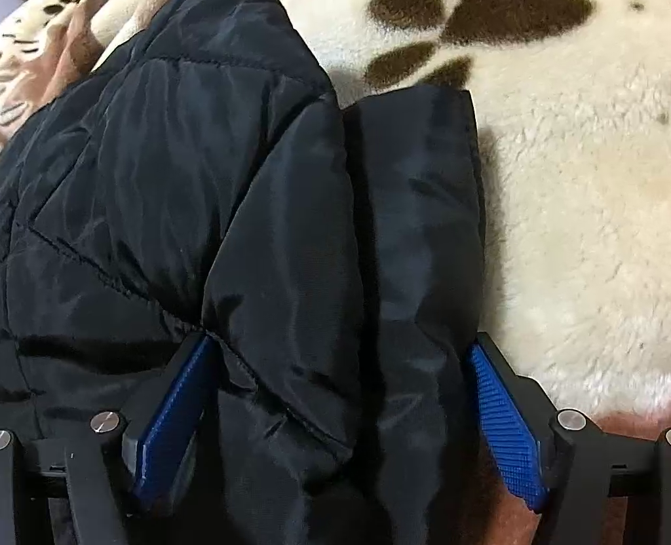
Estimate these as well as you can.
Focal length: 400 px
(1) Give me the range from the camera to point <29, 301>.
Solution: 119 mm
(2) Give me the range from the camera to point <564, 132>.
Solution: 111 mm
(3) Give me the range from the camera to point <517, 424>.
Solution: 74 mm
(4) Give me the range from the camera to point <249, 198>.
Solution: 101 mm
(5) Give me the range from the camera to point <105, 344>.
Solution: 114 mm
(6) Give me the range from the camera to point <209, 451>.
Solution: 96 mm
